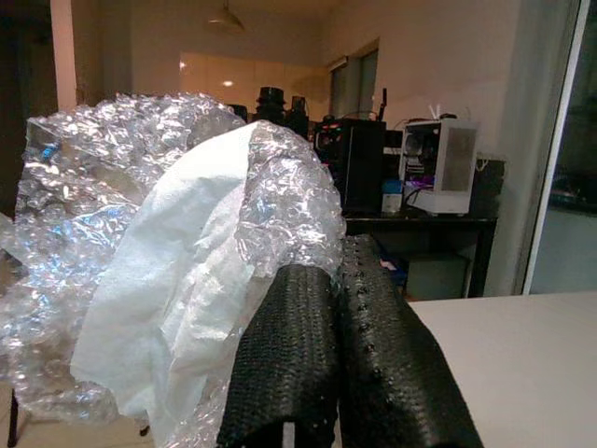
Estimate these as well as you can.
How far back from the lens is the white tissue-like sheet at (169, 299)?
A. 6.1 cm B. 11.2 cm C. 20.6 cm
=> B
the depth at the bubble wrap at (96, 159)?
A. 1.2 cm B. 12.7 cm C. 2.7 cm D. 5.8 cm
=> B
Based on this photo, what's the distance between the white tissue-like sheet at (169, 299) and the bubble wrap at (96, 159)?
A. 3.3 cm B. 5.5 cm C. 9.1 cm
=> B
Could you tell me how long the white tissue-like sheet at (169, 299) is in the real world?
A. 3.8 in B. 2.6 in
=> A
